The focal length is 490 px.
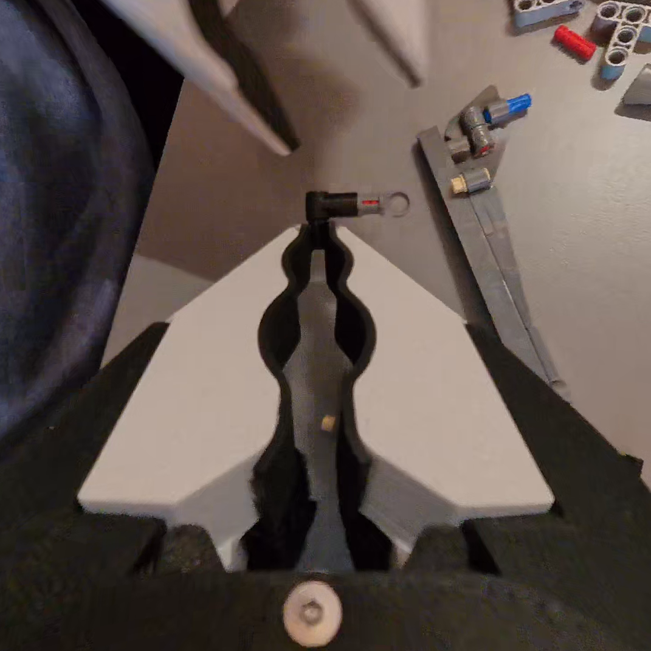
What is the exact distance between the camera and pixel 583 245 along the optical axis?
0.159 meters

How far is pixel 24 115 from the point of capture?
0.679 ft

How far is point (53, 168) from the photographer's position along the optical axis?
0.714 ft

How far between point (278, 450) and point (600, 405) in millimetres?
122

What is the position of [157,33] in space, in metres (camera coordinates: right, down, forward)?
(-0.042, -0.075, 0.116)

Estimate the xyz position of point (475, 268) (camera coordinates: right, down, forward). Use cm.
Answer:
(4.9, -2.0, 15.9)

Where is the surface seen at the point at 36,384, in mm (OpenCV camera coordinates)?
(-125, 23, 215)

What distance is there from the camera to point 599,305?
15.7cm

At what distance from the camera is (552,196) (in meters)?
0.163

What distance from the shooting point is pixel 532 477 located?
0.070 metres

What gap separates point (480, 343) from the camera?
3.59 inches

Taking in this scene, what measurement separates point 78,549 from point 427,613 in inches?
1.59

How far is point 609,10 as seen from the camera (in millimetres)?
159

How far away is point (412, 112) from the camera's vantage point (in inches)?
7.10
